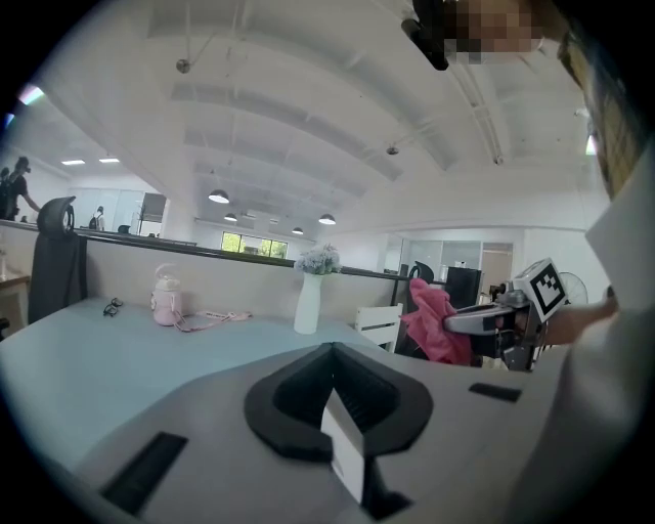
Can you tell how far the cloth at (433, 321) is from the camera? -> Its depth is about 8.0 in.
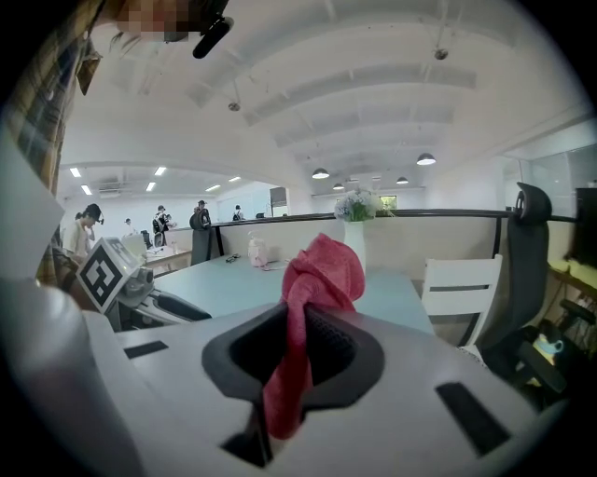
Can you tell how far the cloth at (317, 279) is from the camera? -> Its depth is about 4.2 in.
